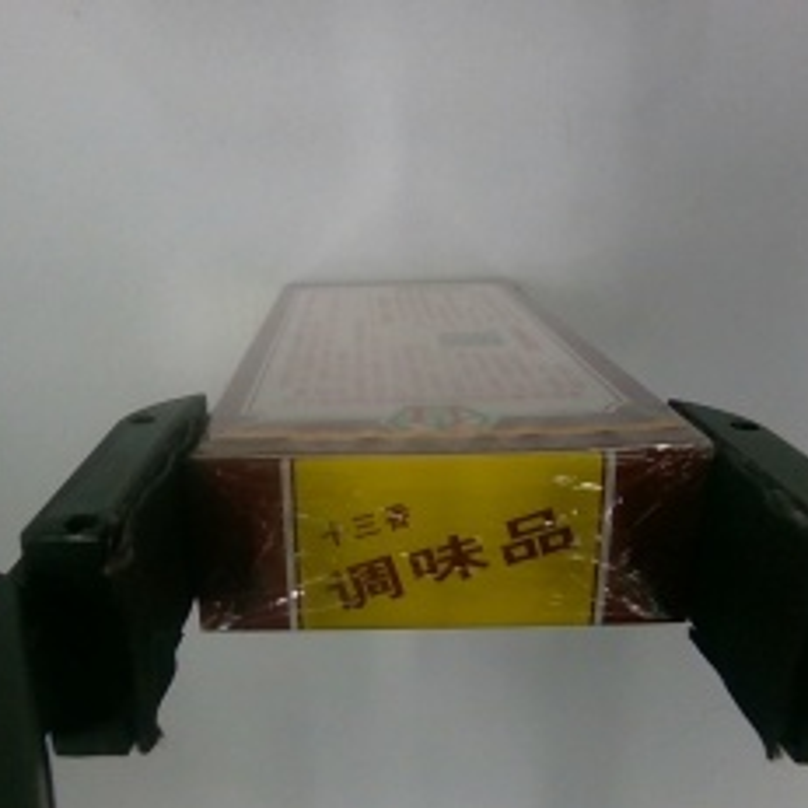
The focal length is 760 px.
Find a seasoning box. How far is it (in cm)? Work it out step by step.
Pixel: (438, 463)
Edge pixels: (193, 457), (707, 449)
Size in the image = √((707 - 193)² + (457 - 449)²) = 514 px
True size ≈ 5.3 cm
Depth = focal length · true size / size in the image = 760 · 5.3 / 514 = 7.8 cm
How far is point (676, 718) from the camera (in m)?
0.23
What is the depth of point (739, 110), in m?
0.18
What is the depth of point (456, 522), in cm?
7.8
